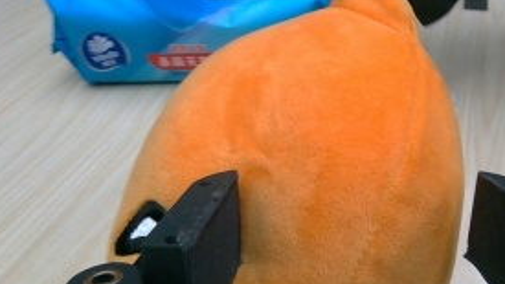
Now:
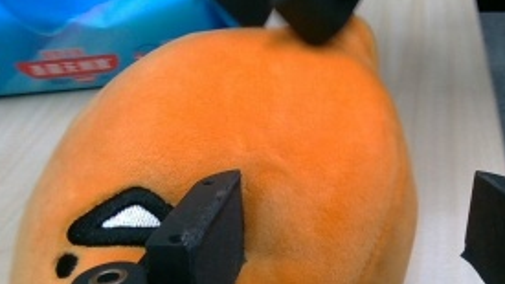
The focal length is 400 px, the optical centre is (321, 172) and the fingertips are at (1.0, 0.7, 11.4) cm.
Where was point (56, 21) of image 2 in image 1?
[188, 19]
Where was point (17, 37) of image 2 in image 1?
[154, 31]
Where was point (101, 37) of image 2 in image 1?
[224, 36]
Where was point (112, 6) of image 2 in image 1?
[237, 9]
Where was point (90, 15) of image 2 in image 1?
[218, 16]
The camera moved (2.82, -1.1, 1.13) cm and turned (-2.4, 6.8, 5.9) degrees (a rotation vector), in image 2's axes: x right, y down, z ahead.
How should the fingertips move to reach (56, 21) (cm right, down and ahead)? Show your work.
Same point in image 1: (188, 19)
Lens distortion: small
Without the rotation = (188, 19) rotated by (2.4, -6.8, -5.9) degrees = (113, 9)
Shift in x = 113 - 56 = 57 px
Pixels from centre = 113 - 321 = -208 px
Depth = (focal length * move right - pixels from centre * move ahead) / shift = (400 * 2.82 - (-208) * 1.13) / 57 = (1128 - (-235.04)) / 57 = 1363.04 / 57 = 23.9 cm
Right of the camera ≈ -16.0 cm
Down from the camera ≈ -9.2 cm
Offset = (right, down, depth) - fingertips = (-16.0, -9.2, 23.9) - (1.0, 0.7, 11.4) = (-17.0, -9.9, 12.5) cm
Would the fingertips close on that exact spot? no
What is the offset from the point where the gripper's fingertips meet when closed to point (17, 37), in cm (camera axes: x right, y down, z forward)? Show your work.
Same point in image 1: (154, 31)
Lens distortion: small
Without the rotation = (154, 31) rotated by (2.4, -6.8, -5.9) degrees = (76, 24)
Shift in x = 76 - 17 = 59 px
Pixels from centre = 76 - 321 = -245 px
Depth = (focal length * move right - pixels from centre * move ahead) / shift = (400 * 2.82 - (-245) * 1.13) / 59 = (1128 - (-276.85)) / 59 = 1404.85 / 59 = 23.8 cm
Right of the camera ≈ -18.3 cm
Down from the camera ≈ -8.2 cm
Offset = (right, down, depth) - fingertips = (-18.3, -8.2, 23.8) - (1.0, 0.7, 11.4) = (-19.3, -8.9, 12.4) cm
Would the fingertips close on that exact spot? no
